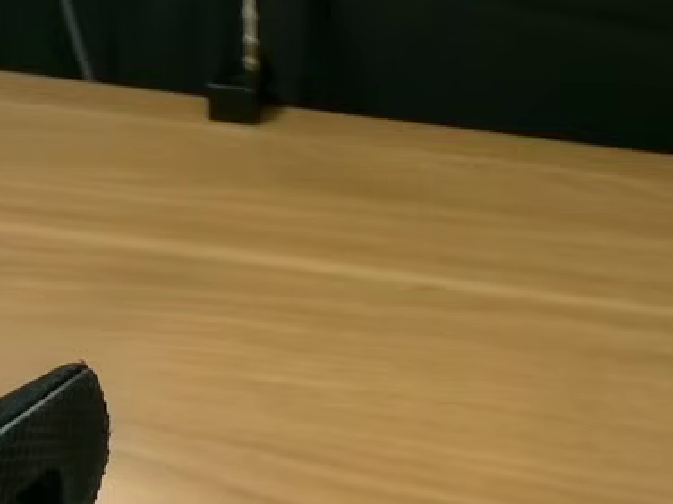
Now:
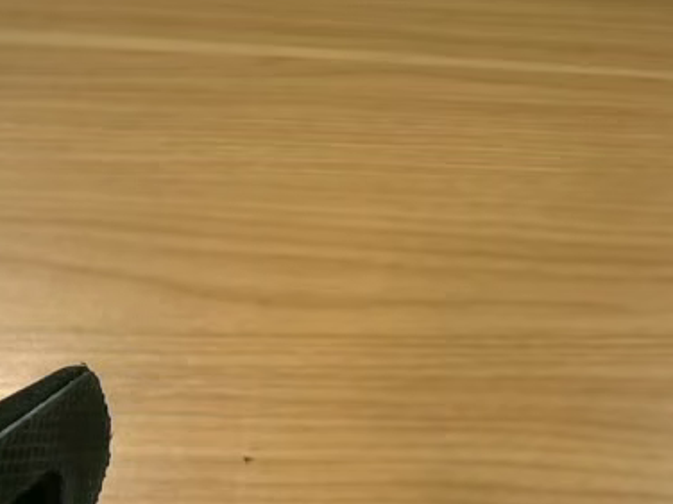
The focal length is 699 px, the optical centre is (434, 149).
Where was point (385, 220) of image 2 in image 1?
[525, 472]
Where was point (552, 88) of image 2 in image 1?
out of view
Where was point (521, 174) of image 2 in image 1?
[659, 432]
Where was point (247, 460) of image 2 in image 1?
out of view
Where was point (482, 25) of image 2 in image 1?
[619, 264]
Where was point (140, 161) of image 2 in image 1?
[304, 386]
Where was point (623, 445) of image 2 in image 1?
out of view
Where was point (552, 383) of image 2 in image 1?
out of view
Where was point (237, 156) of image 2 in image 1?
[389, 388]
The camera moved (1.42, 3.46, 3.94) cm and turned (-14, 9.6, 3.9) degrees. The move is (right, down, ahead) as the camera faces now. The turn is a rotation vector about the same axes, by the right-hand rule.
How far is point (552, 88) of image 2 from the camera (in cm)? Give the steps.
Match in image 1: out of view, so can't triangulate
Depth by eye ≈ 40.6 cm
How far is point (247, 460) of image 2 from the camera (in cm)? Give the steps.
Match in image 1: out of view, so can't triangulate
Depth by eye ≈ 22.0 cm
